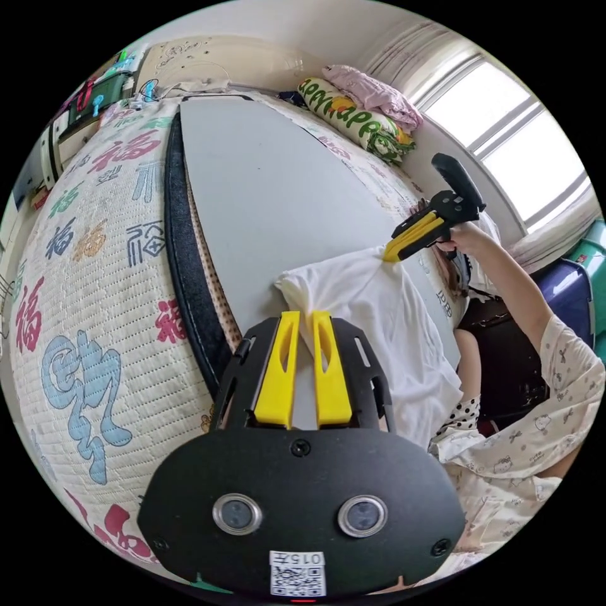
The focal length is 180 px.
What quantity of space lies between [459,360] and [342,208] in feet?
1.957

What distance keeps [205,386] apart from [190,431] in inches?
2.41

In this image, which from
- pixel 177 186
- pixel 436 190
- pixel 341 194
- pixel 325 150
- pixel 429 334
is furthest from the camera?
pixel 436 190

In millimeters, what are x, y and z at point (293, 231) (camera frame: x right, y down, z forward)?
(-19, -136, 294)

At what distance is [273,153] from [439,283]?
2.305 ft

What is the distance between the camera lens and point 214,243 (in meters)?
0.224

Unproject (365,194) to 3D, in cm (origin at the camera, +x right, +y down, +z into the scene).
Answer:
(19.6, -37.0, 48.6)

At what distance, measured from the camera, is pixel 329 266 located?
0.904 ft

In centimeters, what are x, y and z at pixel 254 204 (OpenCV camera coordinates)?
(-8.9, -18.7, 27.9)

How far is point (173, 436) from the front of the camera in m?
0.142

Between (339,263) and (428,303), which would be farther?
(428,303)

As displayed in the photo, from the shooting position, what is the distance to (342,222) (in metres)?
0.365

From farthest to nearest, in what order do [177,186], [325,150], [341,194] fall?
[325,150]
[341,194]
[177,186]

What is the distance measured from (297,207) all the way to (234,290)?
0.220m

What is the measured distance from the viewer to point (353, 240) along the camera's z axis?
355mm

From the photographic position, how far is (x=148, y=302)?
0.175 metres

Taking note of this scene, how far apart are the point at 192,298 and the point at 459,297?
974 mm

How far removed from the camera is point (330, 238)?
32.6 cm

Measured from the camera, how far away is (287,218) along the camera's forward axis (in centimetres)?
29.9

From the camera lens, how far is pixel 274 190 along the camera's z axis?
314 millimetres

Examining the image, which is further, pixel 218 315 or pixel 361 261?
pixel 361 261

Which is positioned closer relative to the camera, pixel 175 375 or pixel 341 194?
pixel 175 375

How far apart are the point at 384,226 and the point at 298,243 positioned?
31.4 centimetres
